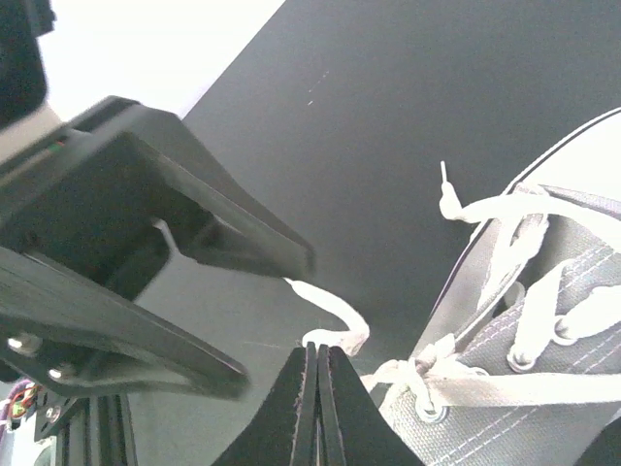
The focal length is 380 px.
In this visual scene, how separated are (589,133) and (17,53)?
210 mm

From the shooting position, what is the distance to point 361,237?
0.26 m

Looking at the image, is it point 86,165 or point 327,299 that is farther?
point 327,299

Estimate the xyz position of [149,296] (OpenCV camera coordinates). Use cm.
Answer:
(-16.3, 6.5, 39.4)

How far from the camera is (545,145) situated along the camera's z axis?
0.21 metres

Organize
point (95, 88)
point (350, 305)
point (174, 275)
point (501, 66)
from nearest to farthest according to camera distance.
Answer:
point (350, 305), point (501, 66), point (174, 275), point (95, 88)

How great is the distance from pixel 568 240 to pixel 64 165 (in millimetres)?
173

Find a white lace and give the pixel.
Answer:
[342,309]

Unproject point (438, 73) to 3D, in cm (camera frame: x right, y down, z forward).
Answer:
(10.3, -12.6, 29.5)

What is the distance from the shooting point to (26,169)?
0.11 m

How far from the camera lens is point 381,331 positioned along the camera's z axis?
21.6cm

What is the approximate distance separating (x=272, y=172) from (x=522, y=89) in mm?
217

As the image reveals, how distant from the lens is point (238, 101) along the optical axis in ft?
1.67

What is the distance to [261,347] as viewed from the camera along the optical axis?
26.6 centimetres

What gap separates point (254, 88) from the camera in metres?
0.49

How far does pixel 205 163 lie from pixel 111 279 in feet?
0.20

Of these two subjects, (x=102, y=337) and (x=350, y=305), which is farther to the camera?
(x=350, y=305)

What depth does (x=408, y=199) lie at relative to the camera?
251mm
